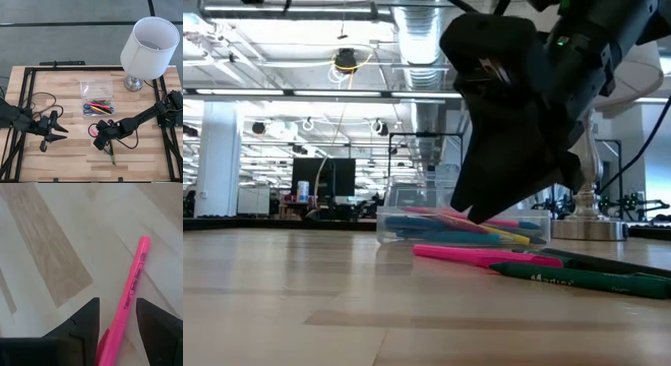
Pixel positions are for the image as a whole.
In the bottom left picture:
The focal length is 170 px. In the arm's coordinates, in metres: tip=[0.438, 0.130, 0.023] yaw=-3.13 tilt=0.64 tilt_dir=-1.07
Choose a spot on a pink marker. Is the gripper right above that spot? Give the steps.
Pink marker: at (130, 293)
Going straight down, the gripper lands at: (127, 305)
Offset right in the image ~ 0.003 m
Offset up in the image ~ 0.011 m
Image right, in the arm's axes = (cos(yaw), sin(yaw)) = (cos(-3.13), sin(-3.13)) = (-1.000, -0.012)
Image up, in the arm's axes = (-sin(yaw), cos(yaw)) = (0.012, -1.000)
Move = offset right * image right + offset up * image up = 0.003 * (-1.000, -0.012) + 0.011 * (0.012, -1.000) = (-0.003, -0.011) m
Target = tip + move = (0.438, 0.130) + (-0.003, -0.011) = (0.435, 0.119) m
Distance to move = sqrt((-0.003)**2 + (-0.011)**2) = 0.011 m
Lined up (within 0.02 m)? 0.011 < 0.02, so yes
